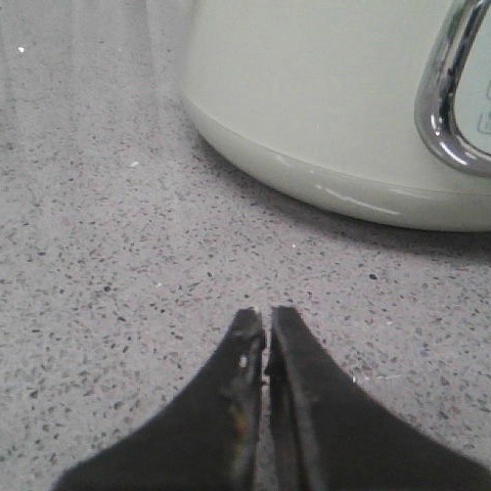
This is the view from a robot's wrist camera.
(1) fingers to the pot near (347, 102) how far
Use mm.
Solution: Around 107 mm, I'd say.
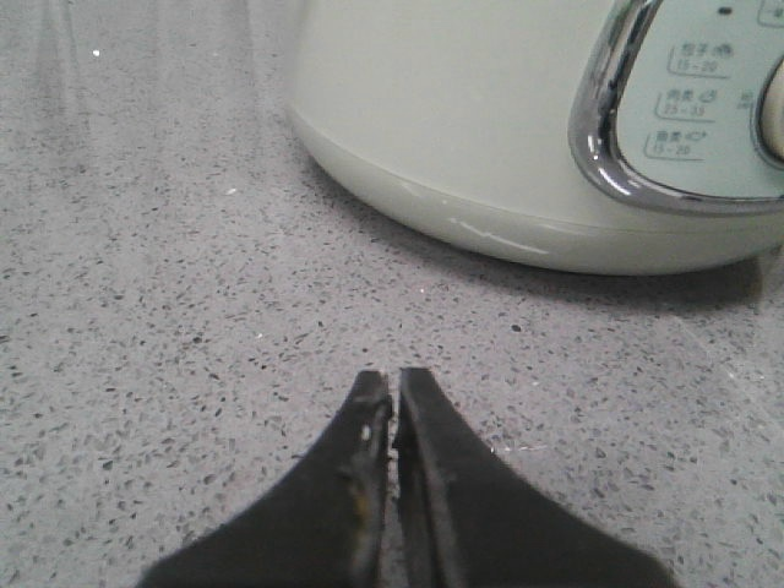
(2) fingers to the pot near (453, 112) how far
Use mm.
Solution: Around 110 mm, I'd say.
